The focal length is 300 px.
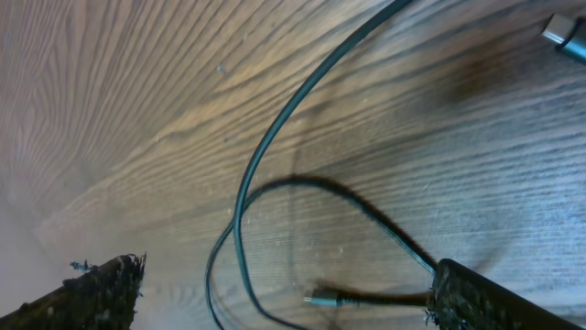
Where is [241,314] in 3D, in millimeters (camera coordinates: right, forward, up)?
(-53, 320, -164)

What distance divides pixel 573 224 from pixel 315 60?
0.139 m

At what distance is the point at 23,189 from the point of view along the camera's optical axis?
1.781ft

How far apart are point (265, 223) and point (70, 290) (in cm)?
16.8

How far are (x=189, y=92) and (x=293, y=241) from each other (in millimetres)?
133

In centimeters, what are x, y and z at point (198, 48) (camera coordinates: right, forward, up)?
(-6.0, 19.1, 7.4)

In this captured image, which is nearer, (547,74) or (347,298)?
(547,74)

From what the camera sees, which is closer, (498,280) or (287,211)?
(498,280)

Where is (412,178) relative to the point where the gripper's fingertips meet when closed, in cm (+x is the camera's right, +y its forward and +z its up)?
(6.4, 6.1, 2.7)

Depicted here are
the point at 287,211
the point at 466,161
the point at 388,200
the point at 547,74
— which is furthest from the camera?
the point at 287,211

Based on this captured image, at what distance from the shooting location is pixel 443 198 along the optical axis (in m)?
0.152

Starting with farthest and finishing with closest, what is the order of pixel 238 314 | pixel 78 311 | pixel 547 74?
pixel 238 314 → pixel 547 74 → pixel 78 311

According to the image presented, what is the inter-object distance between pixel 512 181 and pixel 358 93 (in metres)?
0.081

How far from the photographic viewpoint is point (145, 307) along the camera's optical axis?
482mm

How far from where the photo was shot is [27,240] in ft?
2.286

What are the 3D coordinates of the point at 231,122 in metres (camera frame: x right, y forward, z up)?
(-0.041, 0.204, 0.028)

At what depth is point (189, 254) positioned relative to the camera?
1.051 ft

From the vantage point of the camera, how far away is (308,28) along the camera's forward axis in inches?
5.89

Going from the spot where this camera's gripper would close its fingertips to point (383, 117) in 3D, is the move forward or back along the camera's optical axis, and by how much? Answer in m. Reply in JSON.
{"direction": "forward", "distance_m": 0.055}

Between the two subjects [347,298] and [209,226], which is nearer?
[347,298]

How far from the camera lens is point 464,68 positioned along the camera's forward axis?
12.3 cm

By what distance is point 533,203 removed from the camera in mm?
132

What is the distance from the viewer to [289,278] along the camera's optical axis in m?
0.247

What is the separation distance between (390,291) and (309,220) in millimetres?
72

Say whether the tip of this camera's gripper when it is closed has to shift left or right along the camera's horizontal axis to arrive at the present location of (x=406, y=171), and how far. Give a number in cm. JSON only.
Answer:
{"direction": "right", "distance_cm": 6.1}

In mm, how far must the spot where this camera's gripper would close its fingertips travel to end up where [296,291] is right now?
173

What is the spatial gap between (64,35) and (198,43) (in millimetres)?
163
